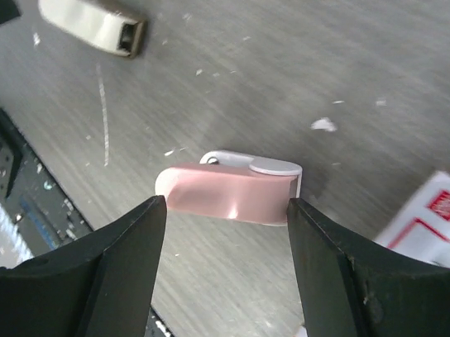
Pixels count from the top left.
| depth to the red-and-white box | 123 mm |
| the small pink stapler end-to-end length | 67 mm |
